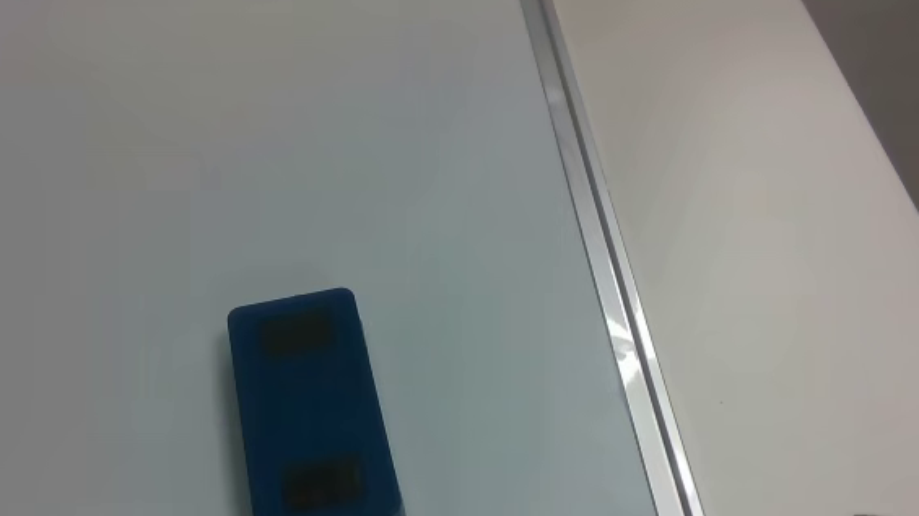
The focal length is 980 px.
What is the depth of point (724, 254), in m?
0.455
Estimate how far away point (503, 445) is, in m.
0.403
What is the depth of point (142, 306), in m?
0.461
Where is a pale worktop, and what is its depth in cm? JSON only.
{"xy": [757, 228], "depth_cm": 46.3}
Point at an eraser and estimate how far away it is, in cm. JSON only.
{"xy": [314, 425], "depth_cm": 38.5}
